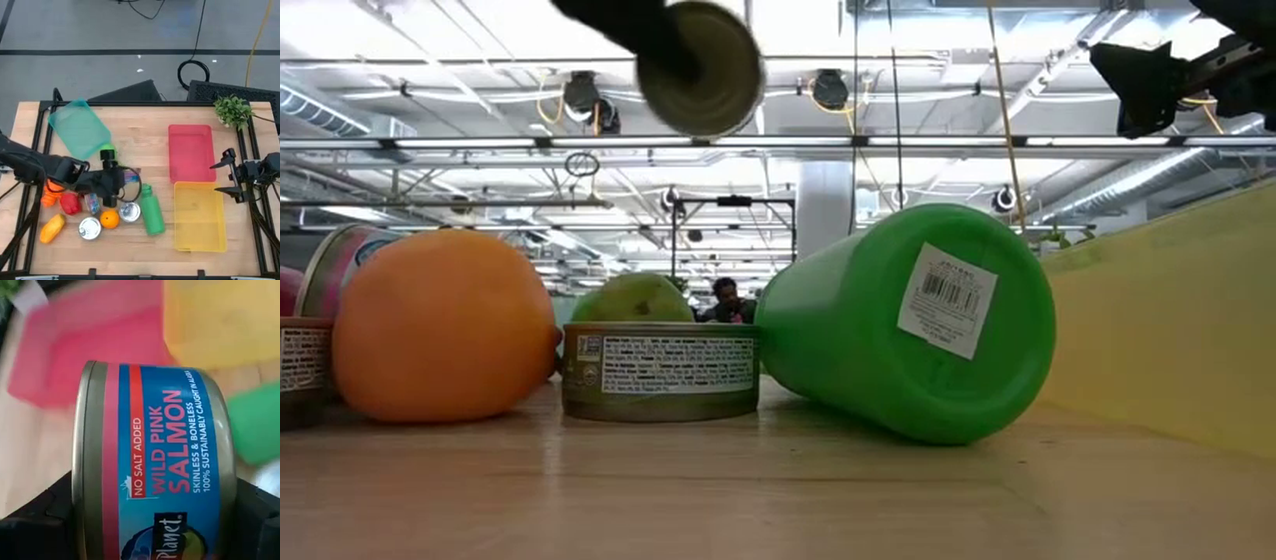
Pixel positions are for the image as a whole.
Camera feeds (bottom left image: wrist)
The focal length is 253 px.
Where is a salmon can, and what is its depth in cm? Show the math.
Position in the image: (151, 467)
Edges: (73, 460), (233, 460)
Span in the image = 233 - 73 = 160 px
True span ≈ 4.4 cm
Distance = focal length × true span / span in the image = 253 × 4.4 / 160 = 7.0 cm
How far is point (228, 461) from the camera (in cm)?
6.9
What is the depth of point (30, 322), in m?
0.469
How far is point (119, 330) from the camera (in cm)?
44.7
